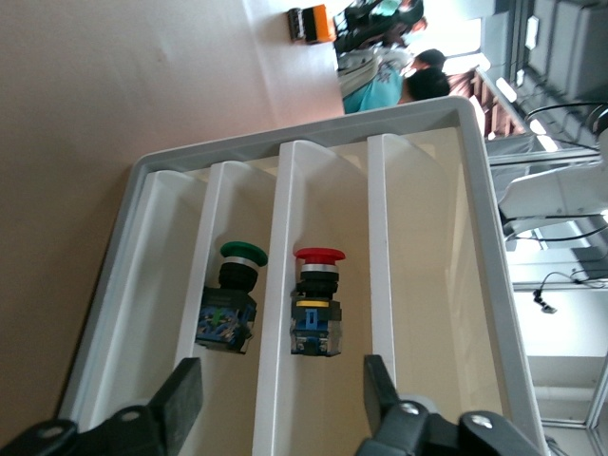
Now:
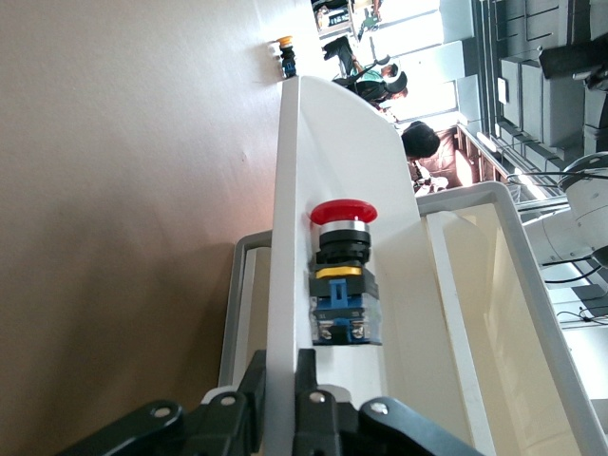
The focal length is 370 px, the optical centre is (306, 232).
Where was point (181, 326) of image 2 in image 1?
[7, 261]
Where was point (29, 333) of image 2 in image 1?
out of view
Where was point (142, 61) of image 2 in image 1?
out of view
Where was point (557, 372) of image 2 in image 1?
[492, 360]
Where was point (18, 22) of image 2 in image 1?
out of view
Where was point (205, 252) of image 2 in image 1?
[70, 168]
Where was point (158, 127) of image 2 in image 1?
out of view
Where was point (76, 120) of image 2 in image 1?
out of view
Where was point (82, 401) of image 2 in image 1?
out of view
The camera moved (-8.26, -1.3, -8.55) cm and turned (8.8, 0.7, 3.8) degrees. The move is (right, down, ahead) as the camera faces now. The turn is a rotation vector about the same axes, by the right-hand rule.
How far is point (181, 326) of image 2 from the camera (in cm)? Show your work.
Same point in image 1: (7, 261)
Lens distortion: small
With the camera's turn undone = (7, 261) rotated by (-8.8, -0.7, -3.8) degrees = (-5, 341)
Shift in x = -5 - 181 = -186 px
Pixels from centre = -5 - 306 = -311 px
Depth = (focal length · move right - pixels from centre · move ahead) / shift = (370 · (-8.26) - (-311) · (-8.55)) / (-186) = (-3056.2 - 2659.05) / (-186) = -5715.25 / (-186) = 30.7 cm
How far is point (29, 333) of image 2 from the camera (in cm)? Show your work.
Same point in image 1: out of view, so can't triangulate
Depth by eye ≈ 18.5 cm
